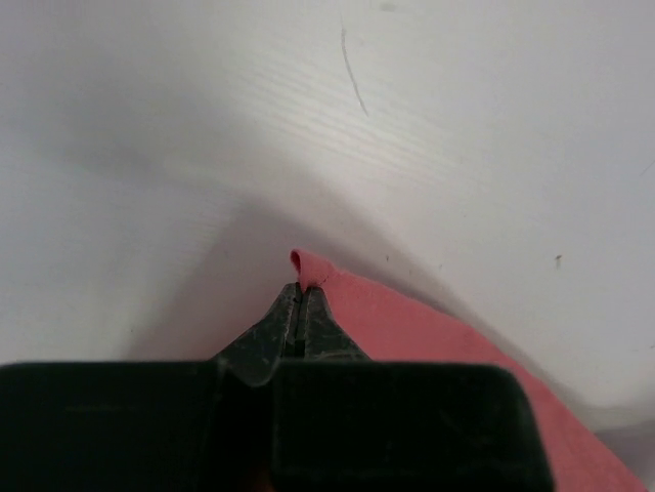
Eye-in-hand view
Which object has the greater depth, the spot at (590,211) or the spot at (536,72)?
spot at (590,211)
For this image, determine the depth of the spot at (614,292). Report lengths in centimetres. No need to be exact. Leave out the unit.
29
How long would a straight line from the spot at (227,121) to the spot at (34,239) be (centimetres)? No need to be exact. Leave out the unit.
11
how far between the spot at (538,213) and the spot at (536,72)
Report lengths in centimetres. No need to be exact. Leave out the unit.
8
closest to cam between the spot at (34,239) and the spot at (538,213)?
spot at (34,239)
